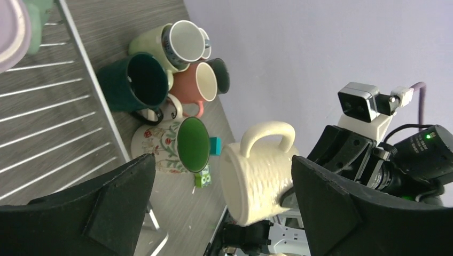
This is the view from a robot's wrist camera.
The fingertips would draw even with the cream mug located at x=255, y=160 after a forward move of 56 mm.
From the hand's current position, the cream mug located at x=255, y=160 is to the right.
